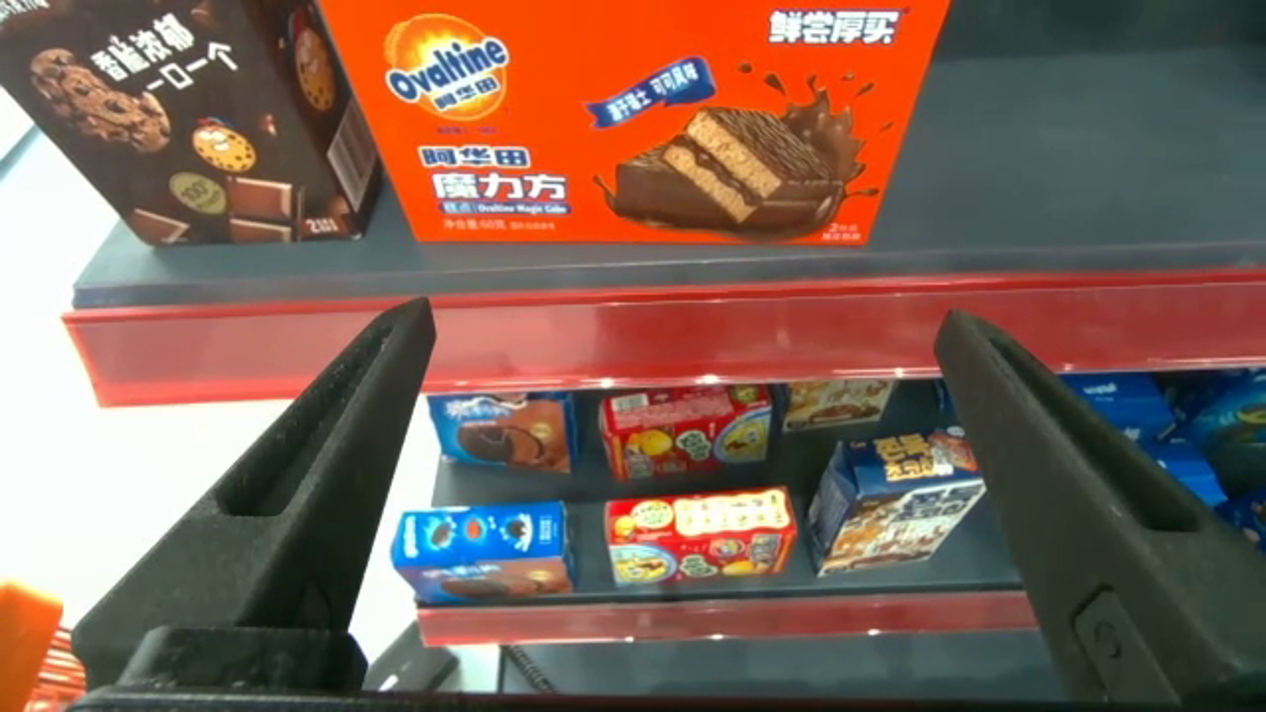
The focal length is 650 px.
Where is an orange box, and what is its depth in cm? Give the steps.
Pixel: (657, 119)
Endpoints: (370, 122), (906, 122)
Size in the image = 906 - 370 = 536 px
Actual size: about 16.3 cm
Distance = focal length * actual size / size in the image = 650 * 16.3 / 536 = 19.8 cm
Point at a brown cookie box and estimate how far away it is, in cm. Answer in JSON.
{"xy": [186, 95], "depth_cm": 19.3}
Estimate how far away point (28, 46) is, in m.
0.182
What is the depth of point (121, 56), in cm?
18.4
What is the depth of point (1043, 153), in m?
0.250
